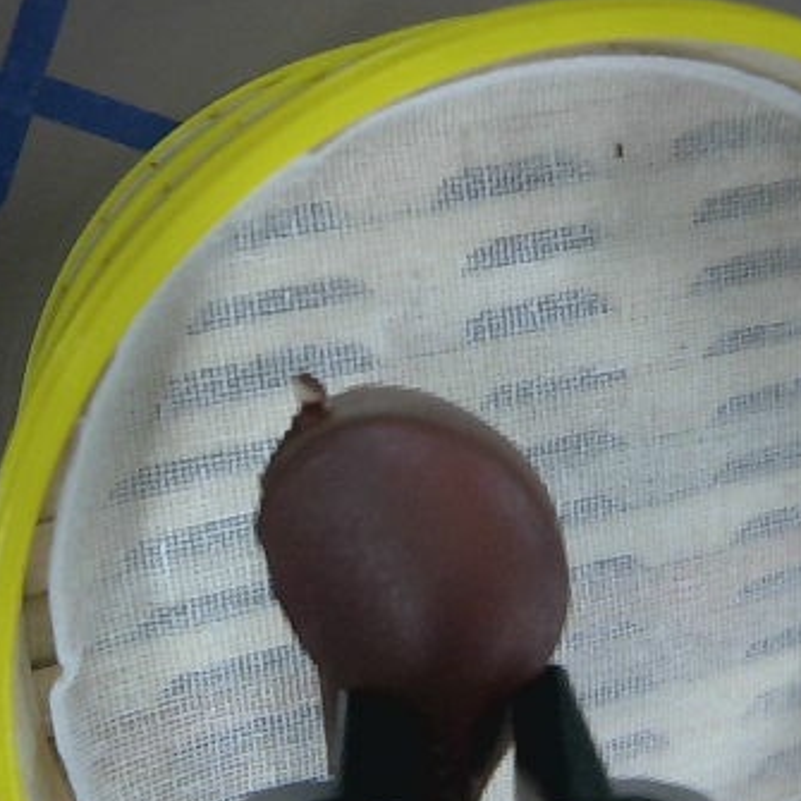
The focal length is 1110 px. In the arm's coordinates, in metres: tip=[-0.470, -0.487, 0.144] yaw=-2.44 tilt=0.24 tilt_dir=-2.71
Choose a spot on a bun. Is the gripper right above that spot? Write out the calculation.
Bun: pixel (412, 563)
Spot straight below the gripper: (455, 735)
Gap right in the picture ≈ -0.010 m
Gap up in the picture ≈ 0.032 m
Picture right, in the arm's axes = (cos(yaw), sin(yaw)) = (cos(-2.44), sin(-2.44)) = (-0.764, -0.645)
Picture up, in the arm's axes = (-sin(yaw), cos(yaw)) = (0.645, -0.764)
Move = gap right * picture right + gap up * picture up = -0.010 * (-0.764, -0.645) + 0.032 * (0.645, -0.764) = (0.028, -0.018) m
Target = tip + move = (-0.470, -0.487) + (0.028, -0.018) = (-0.442, -0.505) m
Length of the move = sqrt(0.028^2 + (-0.018)^2) = 0.033 m
Lined up (within 0.02 m)? 0.033 >= 0.02, so no
